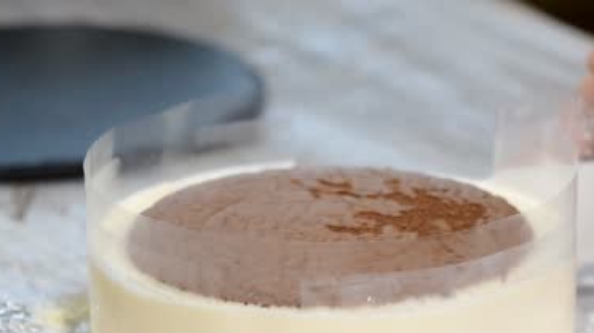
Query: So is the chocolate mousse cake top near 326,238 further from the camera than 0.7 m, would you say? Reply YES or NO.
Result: YES
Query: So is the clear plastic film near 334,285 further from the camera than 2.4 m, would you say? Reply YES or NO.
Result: NO
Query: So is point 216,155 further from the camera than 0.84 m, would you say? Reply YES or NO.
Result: YES
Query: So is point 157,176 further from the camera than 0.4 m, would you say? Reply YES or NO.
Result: YES
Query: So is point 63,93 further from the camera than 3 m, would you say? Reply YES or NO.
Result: NO
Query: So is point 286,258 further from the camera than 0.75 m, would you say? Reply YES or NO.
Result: YES
